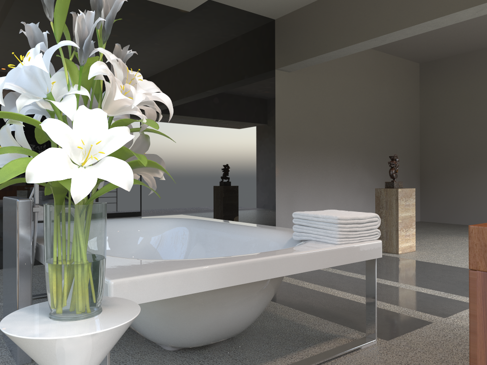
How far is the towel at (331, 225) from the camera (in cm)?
209.1
